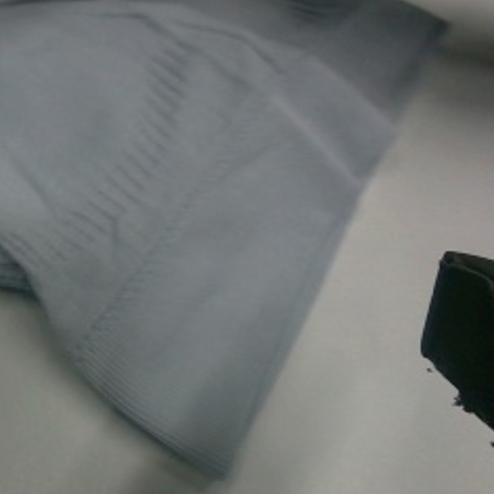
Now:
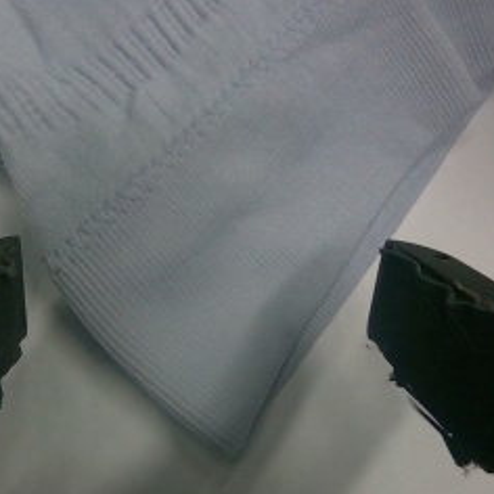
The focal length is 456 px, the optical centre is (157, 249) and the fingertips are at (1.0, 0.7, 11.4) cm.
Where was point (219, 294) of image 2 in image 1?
[198, 357]
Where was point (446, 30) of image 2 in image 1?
[326, 143]
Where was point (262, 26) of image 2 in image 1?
[198, 162]
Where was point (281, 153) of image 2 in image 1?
[227, 248]
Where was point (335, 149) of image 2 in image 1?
[265, 238]
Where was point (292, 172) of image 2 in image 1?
[237, 260]
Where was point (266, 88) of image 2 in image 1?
[208, 205]
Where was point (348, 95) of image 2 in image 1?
[267, 198]
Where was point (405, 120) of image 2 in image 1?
[312, 209]
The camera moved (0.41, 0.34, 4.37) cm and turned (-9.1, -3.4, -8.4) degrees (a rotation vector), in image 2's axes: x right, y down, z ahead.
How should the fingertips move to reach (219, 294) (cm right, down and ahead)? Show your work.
In image 1: (198, 357)
Lens distortion: small
With the camera's turn undone = (198, 357) rotated by (9.1, 3.4, 8.4) degrees = (213, 290)
Parallax in x = 213 - 219 = -6 px, too small to triangulate
Depth ~ 11.3 cm
Right of the camera = (x - centre x) * depth / focal length = (219 - 157) * 11.3 / 456 = 1.5 cm
Down from the camera = (y - centre y) * depth / focal length = (294 - 249) * 11.3 / 456 = 1.1 cm
From the fingertips = (right, down, depth) - fingertips = (1.5, 1.1, 11.3) - (1.0, 0.7, 11.4) = (0.5, 0.4, -0.1) cm
Between the fingers? yes
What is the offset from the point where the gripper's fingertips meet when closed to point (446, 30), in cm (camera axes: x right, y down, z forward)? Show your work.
In image 1: (326, 143)
Lens distortion: small
With the camera's turn undone = (326, 143) rotated by (9.1, 3.4, 8.4) degrees = (387, 90)
Parallax in y = 90 - 30 = 60 px
Pixels from centre = 90 - 249 = -159 px
Depth = (focal length * move down - pixels from centre * move ahead) / parallax = (456 * 0.34 - (-159) * 4.37) / 60 = (155.04 - (-694.83)) / 60 = 849.87 / 60 = 14.2 cm
Right of the camera = (x - centre x) * depth / focal length = (446 - 157) * 14.2 / 456 = 9.0 cm
Down from the camera = (y - centre y) * depth / focal length = (30 - 249) * 14.2 / 456 = -6.8 cm
From the fingertips = (right, down, depth) - fingertips = (9.0, -6.8, 14.2) - (1.0, 0.7, 11.4) = (8.0, -7.5, 2.8) cm
Between the fingers? no
